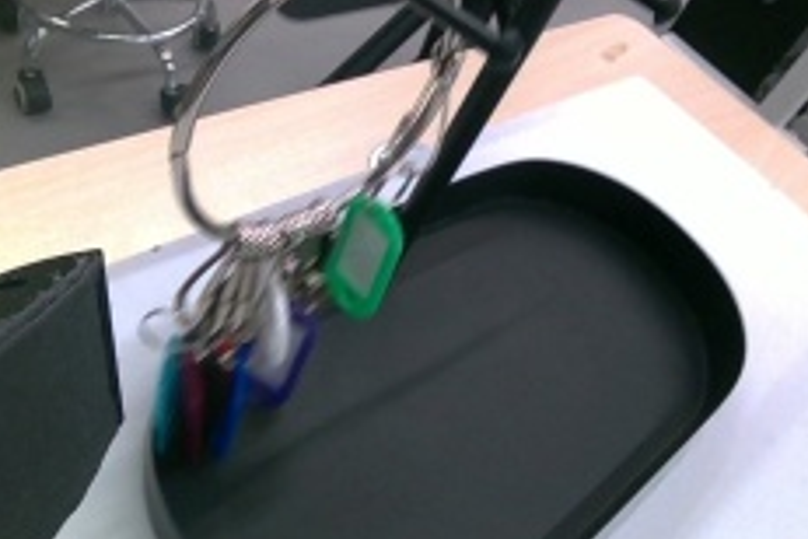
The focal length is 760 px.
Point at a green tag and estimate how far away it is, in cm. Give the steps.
Pixel: (362, 257)
Edge pixels: (334, 247), (393, 270)
Span in pixels = √((393 − 334)² + (270 − 247)²) = 63 px
Physical span ≈ 1.9 cm
Distance from the camera = focal length × physical span / span in pixels = 760 × 1.9 / 63 = 22.9 cm
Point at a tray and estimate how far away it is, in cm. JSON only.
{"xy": [491, 407], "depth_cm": 32.1}
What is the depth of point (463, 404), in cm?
31.8
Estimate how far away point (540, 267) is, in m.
0.389
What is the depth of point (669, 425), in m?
0.345
